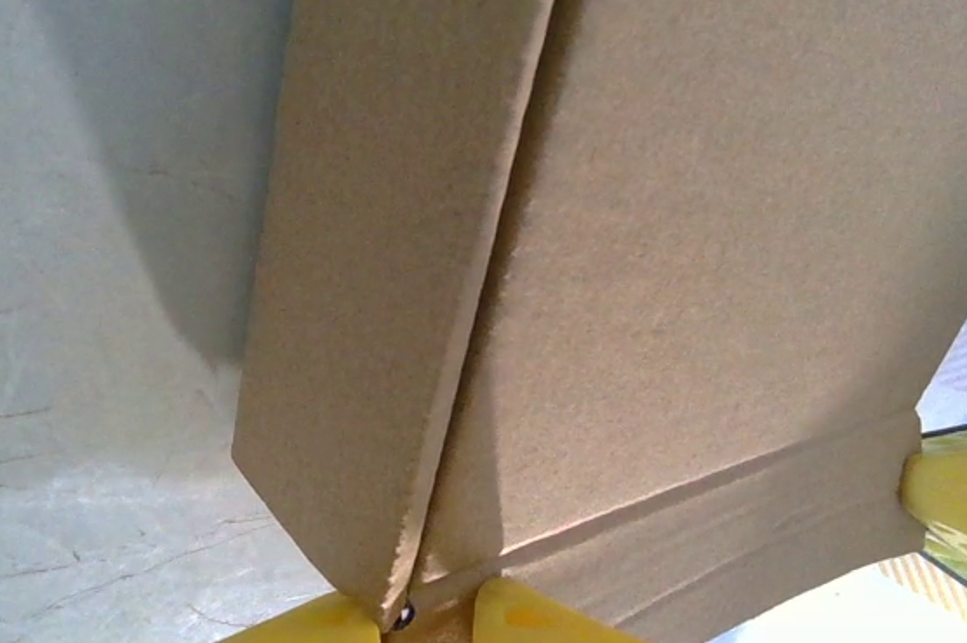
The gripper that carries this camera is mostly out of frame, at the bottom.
### How much should the claw move across and up or down to aim at the cardboard near <720, 235>?
0.042 meters to the right and 0.046 meters up to line up with the cardboard near <720, 235>.

### How far back from the lens is the cardboard near <720, 235>?
Depth: 0.098 meters.

